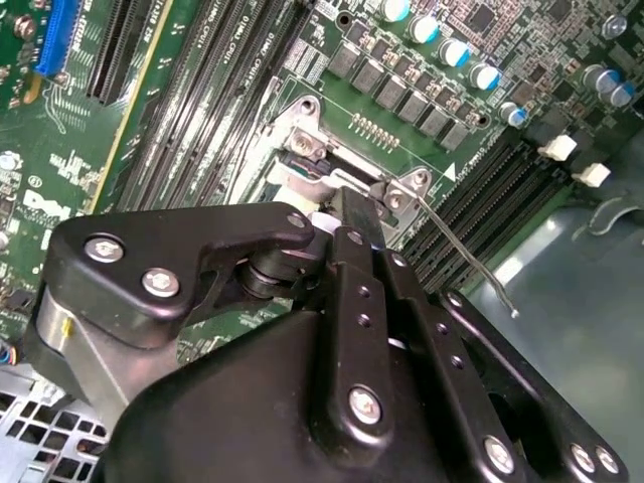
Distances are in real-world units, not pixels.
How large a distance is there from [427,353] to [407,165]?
99 millimetres

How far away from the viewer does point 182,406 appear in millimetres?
56

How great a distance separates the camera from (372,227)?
0.460 feet

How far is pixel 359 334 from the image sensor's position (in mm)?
77

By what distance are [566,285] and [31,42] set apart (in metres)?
0.212

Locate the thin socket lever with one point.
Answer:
(465, 255)

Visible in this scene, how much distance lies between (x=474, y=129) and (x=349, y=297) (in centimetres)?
10.6

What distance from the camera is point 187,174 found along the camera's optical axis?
0.539 ft

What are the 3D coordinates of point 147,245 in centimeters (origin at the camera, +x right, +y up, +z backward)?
(-3.3, -0.1, -7.6)

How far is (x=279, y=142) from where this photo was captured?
0.519ft

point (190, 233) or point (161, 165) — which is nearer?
point (190, 233)

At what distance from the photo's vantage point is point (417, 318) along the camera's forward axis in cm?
9.5

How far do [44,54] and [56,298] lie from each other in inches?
4.27

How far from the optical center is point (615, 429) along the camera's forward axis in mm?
125

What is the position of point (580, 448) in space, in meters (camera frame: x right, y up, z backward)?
(0.054, -0.043, -0.081)

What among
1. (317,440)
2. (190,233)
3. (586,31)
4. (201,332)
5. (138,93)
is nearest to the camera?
(317,440)

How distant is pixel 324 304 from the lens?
3.70 inches
